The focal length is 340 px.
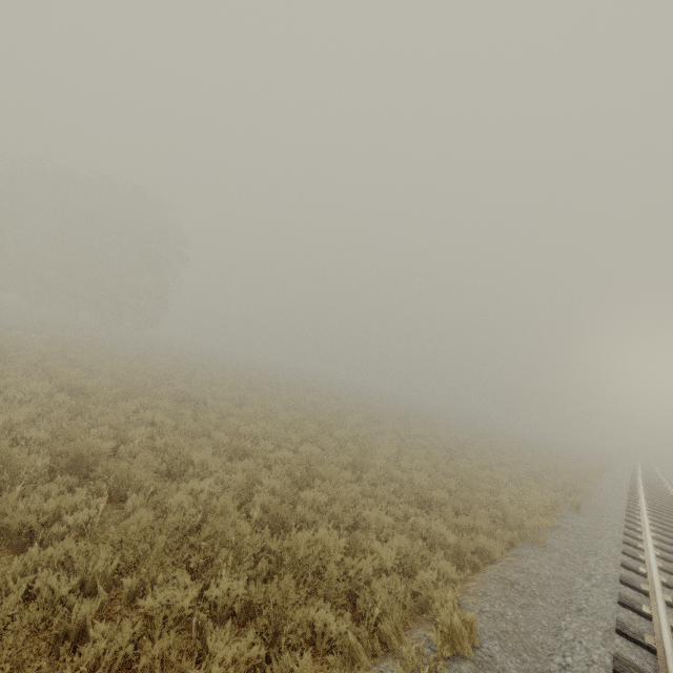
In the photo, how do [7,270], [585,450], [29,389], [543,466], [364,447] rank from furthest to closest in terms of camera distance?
1. [585,450]
2. [7,270]
3. [543,466]
4. [364,447]
5. [29,389]

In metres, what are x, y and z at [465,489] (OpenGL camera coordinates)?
(4.26, -5.05, -11.12)

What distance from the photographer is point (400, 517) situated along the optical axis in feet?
24.7

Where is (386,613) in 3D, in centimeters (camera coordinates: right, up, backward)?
(65, -359, -436)

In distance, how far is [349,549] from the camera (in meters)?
5.45

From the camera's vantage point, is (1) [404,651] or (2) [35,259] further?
(2) [35,259]

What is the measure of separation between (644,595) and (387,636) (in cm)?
522

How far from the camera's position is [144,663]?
2.75 m

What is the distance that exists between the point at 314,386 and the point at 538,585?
97.6 ft

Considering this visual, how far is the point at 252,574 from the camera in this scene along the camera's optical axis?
14.8 ft

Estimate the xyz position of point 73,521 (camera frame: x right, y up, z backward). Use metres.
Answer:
(-3.55, -2.49, -4.53)

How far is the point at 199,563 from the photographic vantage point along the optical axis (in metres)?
4.29

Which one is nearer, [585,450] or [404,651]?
[404,651]

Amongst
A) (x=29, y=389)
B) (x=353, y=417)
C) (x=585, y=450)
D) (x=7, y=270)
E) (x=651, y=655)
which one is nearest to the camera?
(x=651, y=655)

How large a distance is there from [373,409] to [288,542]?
24.2 meters

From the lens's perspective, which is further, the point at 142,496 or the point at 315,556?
the point at 142,496

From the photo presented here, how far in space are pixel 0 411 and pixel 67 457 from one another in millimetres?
2136
